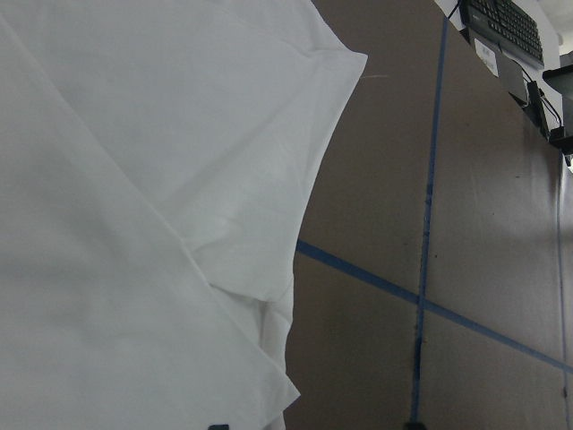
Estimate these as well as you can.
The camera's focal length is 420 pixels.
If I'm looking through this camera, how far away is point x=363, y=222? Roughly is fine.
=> 0.39 meters
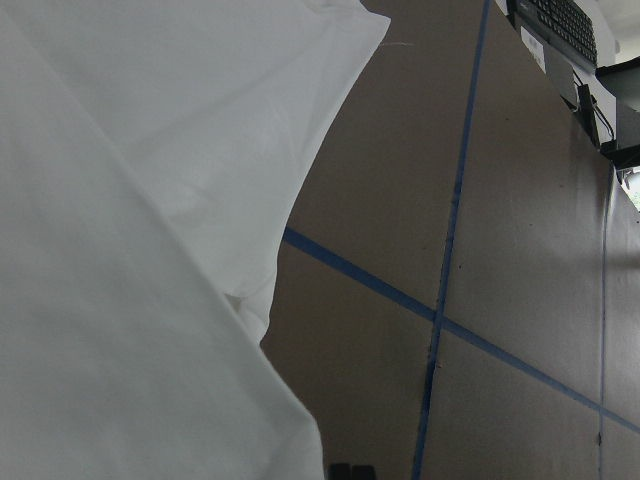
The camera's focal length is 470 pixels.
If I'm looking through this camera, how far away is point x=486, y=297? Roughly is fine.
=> 0.46 meters
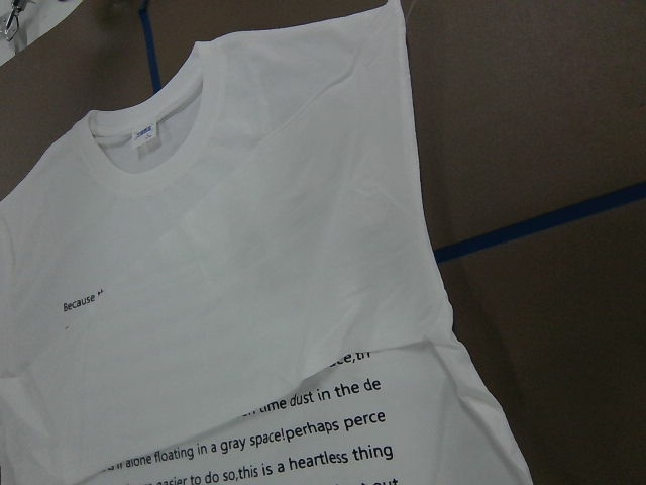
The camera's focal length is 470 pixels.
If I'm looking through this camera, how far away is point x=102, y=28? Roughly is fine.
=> 0.52 meters
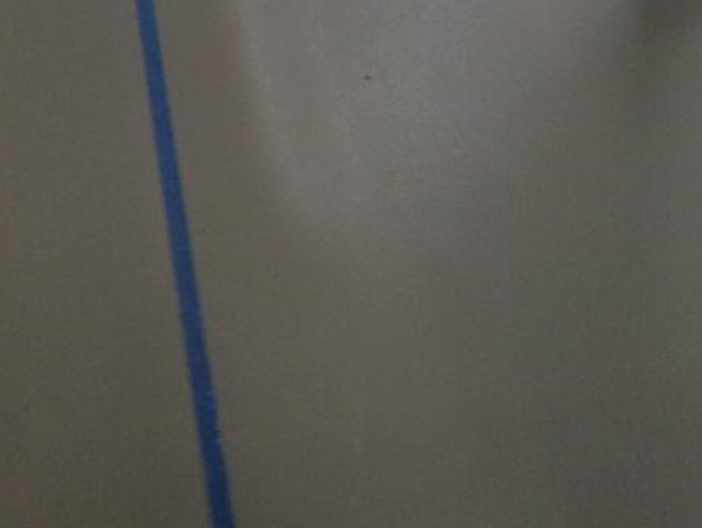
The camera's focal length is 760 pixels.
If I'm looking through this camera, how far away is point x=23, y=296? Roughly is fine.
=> 0.34 meters
